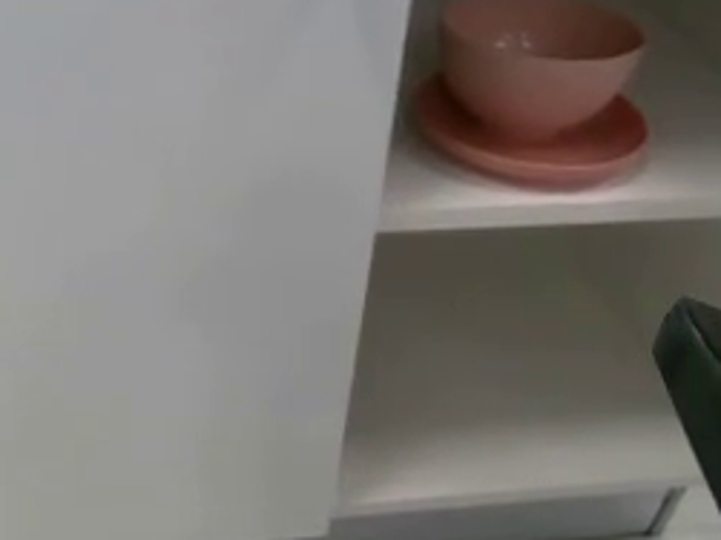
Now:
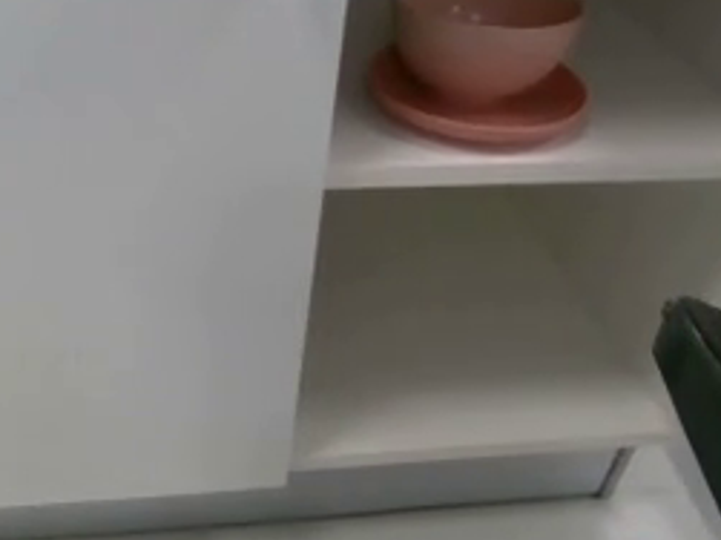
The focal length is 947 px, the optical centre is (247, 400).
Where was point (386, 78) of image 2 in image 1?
[434, 112]
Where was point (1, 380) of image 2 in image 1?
[33, 436]
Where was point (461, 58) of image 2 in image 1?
[513, 91]
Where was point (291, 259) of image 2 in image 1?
[340, 308]
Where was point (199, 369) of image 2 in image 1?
[241, 420]
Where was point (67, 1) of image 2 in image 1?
[108, 46]
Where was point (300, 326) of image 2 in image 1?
[348, 375]
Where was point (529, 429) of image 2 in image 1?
[579, 470]
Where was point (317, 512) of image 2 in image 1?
out of view
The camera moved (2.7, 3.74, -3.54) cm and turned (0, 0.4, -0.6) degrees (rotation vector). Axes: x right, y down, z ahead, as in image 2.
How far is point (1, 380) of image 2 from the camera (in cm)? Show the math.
Same point in image 1: (33, 436)
Lens distortion: small
Without the rotation = (33, 436) rotated by (0, -0.4, 0.6) degrees = (26, 434)
Disparity in y = 434 - 380 = 54 px
Pixels from centre = 434 - 400 = 34 px
Depth = (focal length * move down - pixels from centre * move ahead) / disparity = (947 * 3.74 - 34 * (-3.54)) / 54 = (3541.78 - (-120.36)) / 54 = 3662.14 / 54 = 67.8 cm
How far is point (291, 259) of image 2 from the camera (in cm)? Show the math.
Same point in image 1: (340, 308)
Lens distortion: small
Without the rotation = (340, 308) rotated by (0, -0.4, 0.6) degrees = (334, 309)
Disparity in y = 309 - 259 = 50 px
Pixels from centre = 309 - 400 = -91 px
Depth = (focal length * move down - pixels from centre * move ahead) / disparity = (947 * 3.74 - (-91) * (-3.54)) / 50 = (3541.78 - 322.14) / 50 = 3219.64 / 50 = 64.4 cm
